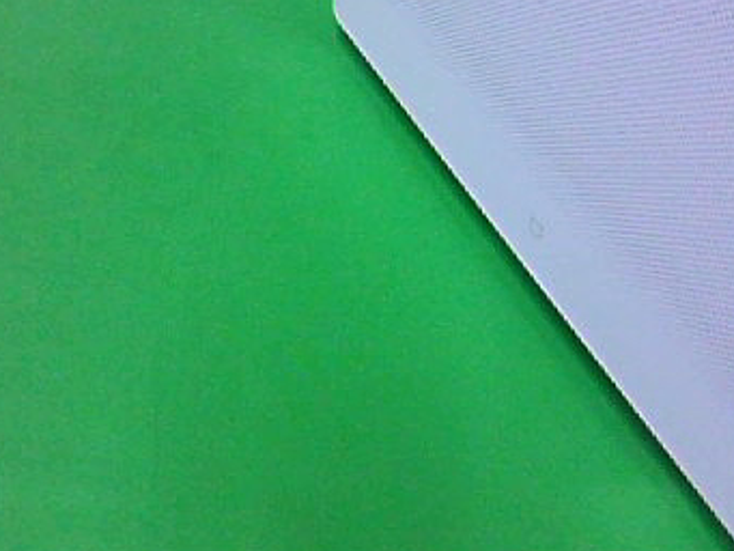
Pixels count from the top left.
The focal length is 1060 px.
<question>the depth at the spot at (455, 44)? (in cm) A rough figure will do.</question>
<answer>39cm.</answer>
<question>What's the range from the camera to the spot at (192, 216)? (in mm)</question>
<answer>450mm.</answer>
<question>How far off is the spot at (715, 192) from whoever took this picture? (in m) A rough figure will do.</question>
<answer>0.30m.</answer>
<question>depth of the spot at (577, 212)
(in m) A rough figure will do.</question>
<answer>0.37m.</answer>
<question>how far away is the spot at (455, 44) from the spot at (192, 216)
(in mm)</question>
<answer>137mm.</answer>
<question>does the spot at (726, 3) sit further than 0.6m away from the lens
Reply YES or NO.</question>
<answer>NO.</answer>
